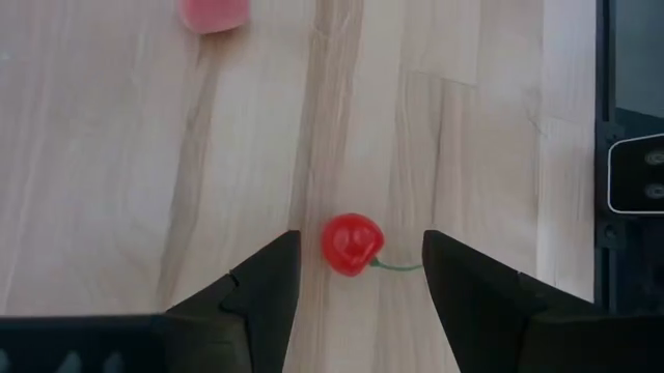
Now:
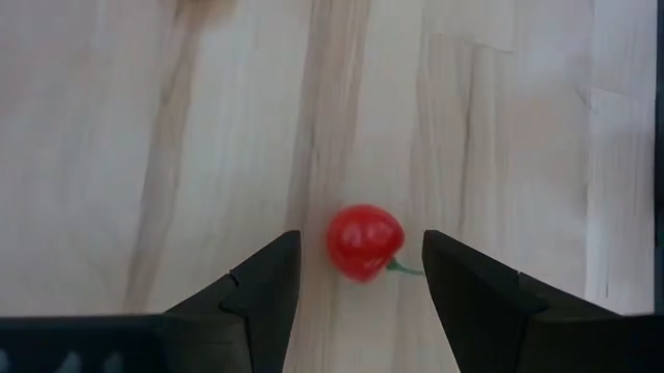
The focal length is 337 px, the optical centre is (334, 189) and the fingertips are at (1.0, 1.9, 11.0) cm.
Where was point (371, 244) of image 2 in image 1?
[357, 245]
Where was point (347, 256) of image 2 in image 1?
[337, 254]
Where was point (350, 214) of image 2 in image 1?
[340, 221]
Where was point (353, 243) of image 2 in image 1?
[343, 244]
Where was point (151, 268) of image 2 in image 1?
[179, 263]
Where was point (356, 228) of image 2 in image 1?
[345, 232]
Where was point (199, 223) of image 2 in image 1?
[217, 227]
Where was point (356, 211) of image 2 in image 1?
[345, 219]
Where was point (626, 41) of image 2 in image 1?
[569, 76]
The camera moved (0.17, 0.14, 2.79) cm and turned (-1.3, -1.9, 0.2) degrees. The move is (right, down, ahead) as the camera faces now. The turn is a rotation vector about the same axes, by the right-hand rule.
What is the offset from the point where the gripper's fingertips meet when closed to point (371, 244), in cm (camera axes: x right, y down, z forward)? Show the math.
Same point in image 1: (357, 245)
Lens distortion: small
Corrected for the turn = (357, 245) rotated by (1.3, 1.9, -0.2) degrees = (368, 237)
Parallax in y = 237 - 244 = -7 px, too small to triangulate
Depth: about 10.8 cm
Right of the camera = (x - centre x) * depth / focal length = (371 - 334) * 10.8 / 337 = 1.2 cm
Down from the camera = (y - centre y) * depth / focal length = (244 - 189) * 10.8 / 337 = 1.8 cm
From the fingertips = (right, down, depth) - fingertips = (1.2, 1.8, 10.8) - (1.0, 1.9, 11.0) = (0.2, -0.1, -0.2) cm
Between the fingers? yes
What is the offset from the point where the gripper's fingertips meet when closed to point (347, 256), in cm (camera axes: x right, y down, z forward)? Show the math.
Same point in image 1: (337, 254)
Lens distortion: small
Corrected for the turn = (337, 254) rotated by (1.3, 1.9, -0.2) degrees = (348, 246)
Parallax in y = 246 - 256 = -10 px
Pixels from centre = 246 - 189 = 57 px
Depth = (focal length * move down - pixels from centre * move ahead) / parallax = (337 * 0.14 - 57 * 2.79) / (-10) = (47.18 - 159.03) / (-10) = -111.85 / (-10) = 11.2 cm
Right of the camera = (x - centre x) * depth / focal length = (347 - 334) * 11.2 / 337 = 0.4 cm
Down from the camera = (y - centre y) * depth / focal length = (256 - 189) * 11.2 / 337 = 2.2 cm
From the fingertips = (right, down, depth) - fingertips = (0.4, 2.2, 11.2) - (1.0, 1.9, 11.0) = (-0.6, 0.3, 0.2) cm
Between the fingers? yes
